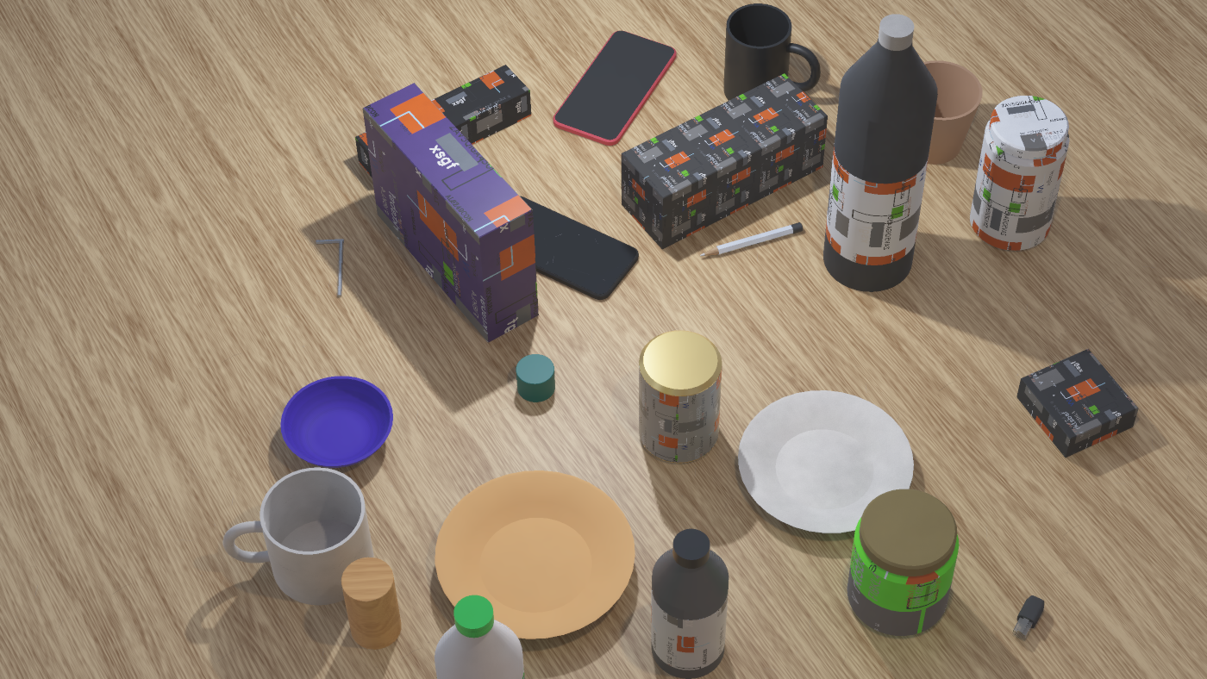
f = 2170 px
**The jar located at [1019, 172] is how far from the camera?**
Maybe 2.05m.

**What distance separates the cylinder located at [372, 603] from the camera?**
The camera is 1.81m from the cylinder located at [372, 603].

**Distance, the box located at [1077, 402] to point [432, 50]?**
About 0.80m.

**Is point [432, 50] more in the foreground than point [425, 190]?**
nope

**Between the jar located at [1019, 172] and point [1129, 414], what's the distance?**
The distance is about 0.25m.

